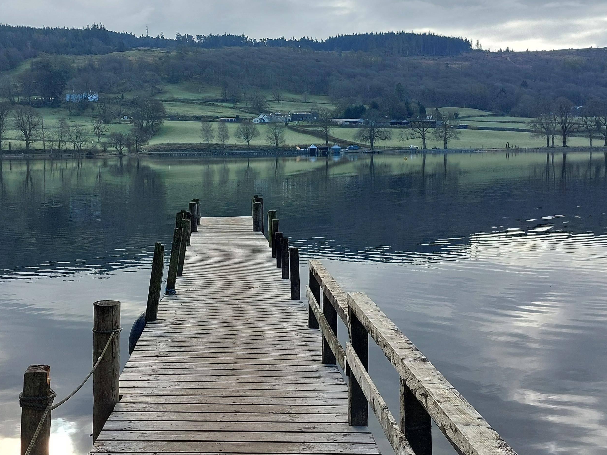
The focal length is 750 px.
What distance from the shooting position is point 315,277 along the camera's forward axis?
11.2m

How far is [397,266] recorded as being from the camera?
80.4 feet

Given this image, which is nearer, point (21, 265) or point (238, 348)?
point (238, 348)

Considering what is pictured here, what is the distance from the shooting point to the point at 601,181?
5912cm

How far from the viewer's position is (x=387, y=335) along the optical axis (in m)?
5.85

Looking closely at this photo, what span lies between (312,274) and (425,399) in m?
6.75

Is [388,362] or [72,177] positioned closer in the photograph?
[388,362]

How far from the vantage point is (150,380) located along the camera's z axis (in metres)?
9.20

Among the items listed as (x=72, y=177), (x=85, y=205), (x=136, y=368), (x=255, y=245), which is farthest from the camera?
(x=72, y=177)

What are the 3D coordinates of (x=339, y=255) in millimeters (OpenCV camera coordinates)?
(1250, 1006, 26683)

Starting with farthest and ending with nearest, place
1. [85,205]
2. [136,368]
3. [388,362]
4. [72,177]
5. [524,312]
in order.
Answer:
[72,177], [85,205], [524,312], [388,362], [136,368]

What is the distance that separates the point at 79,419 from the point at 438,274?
1415cm

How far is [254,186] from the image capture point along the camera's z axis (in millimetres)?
58703

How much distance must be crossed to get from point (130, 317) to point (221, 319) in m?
5.83

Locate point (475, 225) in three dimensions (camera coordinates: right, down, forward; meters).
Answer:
(7.81, -0.10, 34.39)

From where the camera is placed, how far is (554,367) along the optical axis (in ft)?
45.5

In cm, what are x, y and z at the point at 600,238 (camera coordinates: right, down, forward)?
(1157, 42, 2963)

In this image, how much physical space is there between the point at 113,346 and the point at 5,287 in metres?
15.2

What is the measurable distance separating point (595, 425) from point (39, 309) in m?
13.2

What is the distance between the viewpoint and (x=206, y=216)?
37.1m

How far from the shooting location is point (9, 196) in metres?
47.4

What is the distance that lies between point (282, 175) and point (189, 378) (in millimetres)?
61911

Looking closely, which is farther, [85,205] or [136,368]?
[85,205]
